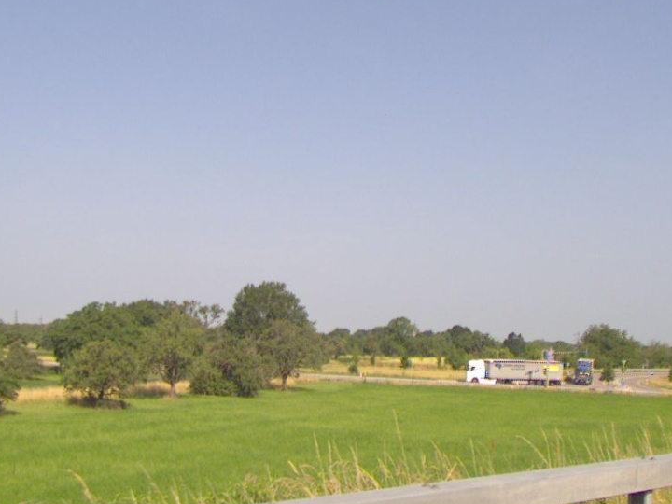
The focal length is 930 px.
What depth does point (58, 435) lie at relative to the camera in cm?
5166

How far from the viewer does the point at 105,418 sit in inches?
2522

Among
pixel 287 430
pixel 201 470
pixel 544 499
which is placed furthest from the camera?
pixel 287 430

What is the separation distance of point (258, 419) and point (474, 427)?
16.5 metres

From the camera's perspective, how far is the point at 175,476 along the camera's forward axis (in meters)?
37.6

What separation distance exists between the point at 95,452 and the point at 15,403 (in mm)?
35250

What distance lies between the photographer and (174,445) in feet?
162

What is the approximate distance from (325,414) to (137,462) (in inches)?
1400

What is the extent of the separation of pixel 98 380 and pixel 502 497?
4923cm

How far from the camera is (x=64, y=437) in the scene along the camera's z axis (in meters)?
49.6

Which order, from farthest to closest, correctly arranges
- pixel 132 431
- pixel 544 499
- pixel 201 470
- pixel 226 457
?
pixel 132 431 → pixel 226 457 → pixel 201 470 → pixel 544 499

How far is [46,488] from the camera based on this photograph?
1302 inches

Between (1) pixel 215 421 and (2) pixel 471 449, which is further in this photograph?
(1) pixel 215 421

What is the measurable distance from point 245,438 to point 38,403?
29.7m

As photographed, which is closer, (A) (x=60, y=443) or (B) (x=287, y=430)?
(A) (x=60, y=443)

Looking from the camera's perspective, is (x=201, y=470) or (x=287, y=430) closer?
(x=201, y=470)

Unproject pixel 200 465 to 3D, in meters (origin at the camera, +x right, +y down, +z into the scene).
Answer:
(-6.23, 9.39, 41.35)

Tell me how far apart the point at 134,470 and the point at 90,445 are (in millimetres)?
9350

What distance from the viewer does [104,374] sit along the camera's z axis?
76858 mm

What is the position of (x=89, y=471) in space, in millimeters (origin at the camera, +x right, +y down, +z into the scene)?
(-10627, 9023, 38311)

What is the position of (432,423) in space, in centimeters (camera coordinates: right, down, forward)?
(771, 1331, 7444)

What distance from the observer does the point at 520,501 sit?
34928mm

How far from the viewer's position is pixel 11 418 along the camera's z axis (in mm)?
62506
